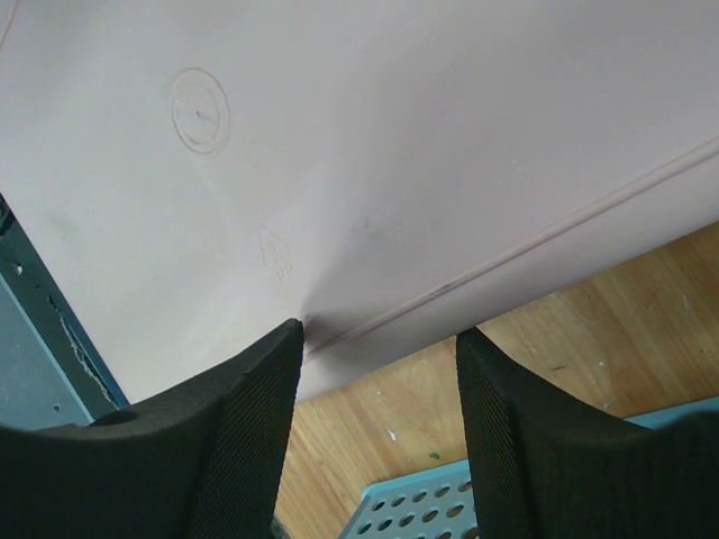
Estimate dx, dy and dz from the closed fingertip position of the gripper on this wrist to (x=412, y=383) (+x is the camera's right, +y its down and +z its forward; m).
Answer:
(0.021, 0.039, 0.094)

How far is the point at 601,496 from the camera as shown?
1.87 inches

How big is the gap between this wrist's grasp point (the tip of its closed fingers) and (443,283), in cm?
3.3

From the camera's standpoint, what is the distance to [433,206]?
0.398ft

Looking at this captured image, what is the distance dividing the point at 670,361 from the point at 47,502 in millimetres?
194

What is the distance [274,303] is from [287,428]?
4.6 centimetres

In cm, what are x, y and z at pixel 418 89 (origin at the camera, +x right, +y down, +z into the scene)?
(1.5, -4.4, 11.6)

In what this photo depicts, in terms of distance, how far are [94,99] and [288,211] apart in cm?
9.0

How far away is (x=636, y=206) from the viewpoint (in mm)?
96

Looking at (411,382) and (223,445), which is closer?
(223,445)

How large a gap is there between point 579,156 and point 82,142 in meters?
0.176

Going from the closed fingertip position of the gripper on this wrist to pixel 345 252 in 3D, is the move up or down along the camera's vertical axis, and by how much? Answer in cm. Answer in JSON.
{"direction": "up", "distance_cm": 2.4}

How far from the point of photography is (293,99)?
136 millimetres

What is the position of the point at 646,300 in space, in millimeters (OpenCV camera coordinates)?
(108, 12, 172)

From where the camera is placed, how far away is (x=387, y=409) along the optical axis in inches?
10.16

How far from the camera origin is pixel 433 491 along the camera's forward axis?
9.26 inches

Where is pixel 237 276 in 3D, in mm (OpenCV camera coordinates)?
(-40, 2, 164)

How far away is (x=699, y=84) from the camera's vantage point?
0.282 feet

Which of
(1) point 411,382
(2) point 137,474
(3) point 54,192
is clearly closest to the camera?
(2) point 137,474

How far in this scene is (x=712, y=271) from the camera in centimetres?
15.7

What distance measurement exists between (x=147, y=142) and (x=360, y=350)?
0.102m

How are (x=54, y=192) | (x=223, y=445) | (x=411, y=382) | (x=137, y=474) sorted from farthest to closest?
1. (x=411, y=382)
2. (x=54, y=192)
3. (x=223, y=445)
4. (x=137, y=474)

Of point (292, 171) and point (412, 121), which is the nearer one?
point (412, 121)

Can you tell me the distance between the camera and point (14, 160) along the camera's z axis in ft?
0.705

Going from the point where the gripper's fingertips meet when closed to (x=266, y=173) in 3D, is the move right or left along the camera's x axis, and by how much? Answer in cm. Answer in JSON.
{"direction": "left", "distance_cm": 3.4}

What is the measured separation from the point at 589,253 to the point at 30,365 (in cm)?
52.6

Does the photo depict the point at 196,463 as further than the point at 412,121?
No
